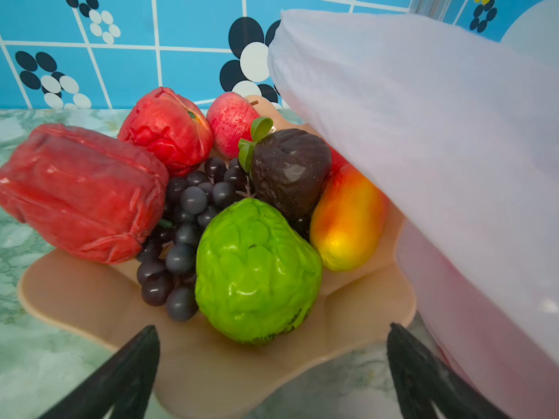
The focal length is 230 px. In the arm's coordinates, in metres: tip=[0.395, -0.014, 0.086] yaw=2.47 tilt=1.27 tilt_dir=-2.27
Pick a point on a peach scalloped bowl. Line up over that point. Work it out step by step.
Peach scalloped bowl: pixel (71, 287)
Spot straight below the gripper: (261, 380)
Gap right in the picture ≈ -0.101 m
Gap up in the picture ≈ 0.027 m
Picture right, in the arm's axes = (cos(yaw), sin(yaw)) = (cos(2.47), sin(2.47)) = (-0.783, 0.622)
Picture up, in the arm's axes = (-sin(yaw), cos(yaw)) = (-0.622, -0.783)
Move = gap right × picture right + gap up × picture up = -0.101 × (-0.783, 0.622) + 0.027 × (-0.622, -0.783) = (0.062, -0.084) m
Target = tip + move = (0.395, -0.014) + (0.062, -0.084) = (0.457, -0.098) m
Length of the move = √(0.062² + (-0.084)²) = 0.104 m
Lined up before the move (within 0.02 m)? 0.104 ≥ 0.02, so no
